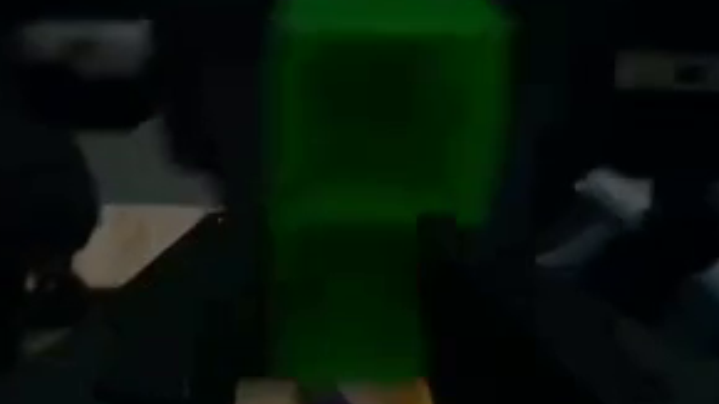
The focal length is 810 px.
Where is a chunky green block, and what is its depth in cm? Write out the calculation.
Position in the image: (392, 45)
Edge pixels: (268, 177), (491, 187)
Size in the image = sqrt((491 - 268)**2 + (187 - 177)**2) = 223 px
Real size ~ 2.9 cm
Depth = focal length * real size / size in the image = 810 * 2.9 / 223 = 10.5 cm
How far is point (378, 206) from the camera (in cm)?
10.5
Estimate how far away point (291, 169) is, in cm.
10.5
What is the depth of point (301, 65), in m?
0.101
